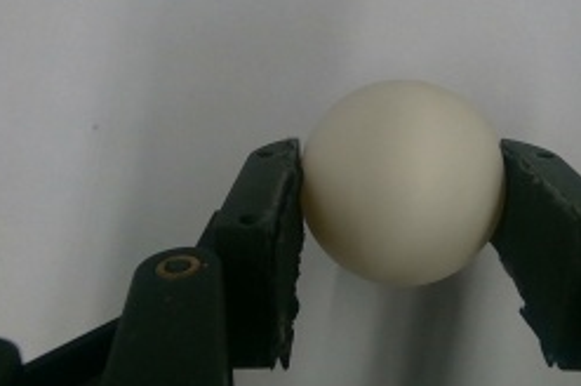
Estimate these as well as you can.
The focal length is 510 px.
(1) The white ball — how wide is it in reality?
Solution: 1.3 inches
(2) Range to the white ball?
Solution: 3.1 inches
